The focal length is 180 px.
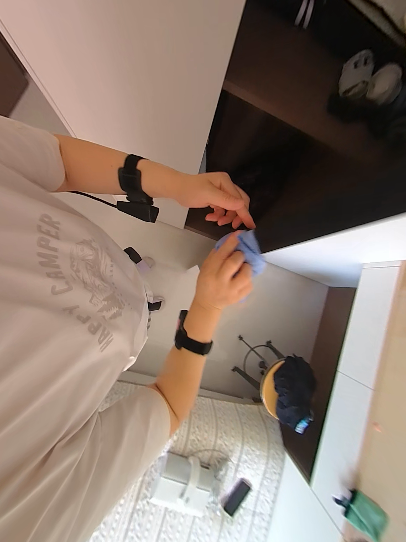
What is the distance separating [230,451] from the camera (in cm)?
83.5

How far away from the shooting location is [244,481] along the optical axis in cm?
83.6

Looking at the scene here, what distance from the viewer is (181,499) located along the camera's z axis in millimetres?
711

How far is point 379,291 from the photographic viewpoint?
2.596 ft

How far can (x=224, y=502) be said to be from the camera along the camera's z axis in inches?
31.21

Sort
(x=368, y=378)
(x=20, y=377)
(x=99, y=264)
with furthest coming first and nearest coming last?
(x=368, y=378), (x=99, y=264), (x=20, y=377)

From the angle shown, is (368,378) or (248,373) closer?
(368,378)

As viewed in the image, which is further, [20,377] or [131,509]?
[131,509]

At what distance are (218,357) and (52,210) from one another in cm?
138.8

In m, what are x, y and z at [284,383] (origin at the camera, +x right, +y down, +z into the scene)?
(0.388, 0.539, 0.861)

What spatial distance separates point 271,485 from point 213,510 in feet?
0.95

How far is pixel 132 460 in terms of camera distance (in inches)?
8.18

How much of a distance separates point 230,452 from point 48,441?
3.332ft

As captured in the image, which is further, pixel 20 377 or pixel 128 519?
pixel 128 519

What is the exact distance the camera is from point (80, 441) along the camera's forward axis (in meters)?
0.16

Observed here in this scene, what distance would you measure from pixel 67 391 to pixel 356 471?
1.03 metres

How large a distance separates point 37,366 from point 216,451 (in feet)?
3.40

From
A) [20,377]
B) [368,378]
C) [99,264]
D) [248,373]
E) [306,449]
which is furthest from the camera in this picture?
[248,373]

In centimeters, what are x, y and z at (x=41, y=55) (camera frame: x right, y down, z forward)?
(-36.6, -48.8, 40.8)

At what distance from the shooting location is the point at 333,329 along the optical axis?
1.21 metres

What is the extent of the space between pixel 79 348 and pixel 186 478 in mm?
964

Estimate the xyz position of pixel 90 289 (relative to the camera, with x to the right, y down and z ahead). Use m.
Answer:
(-0.140, 0.023, 0.225)

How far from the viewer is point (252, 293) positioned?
163.3cm
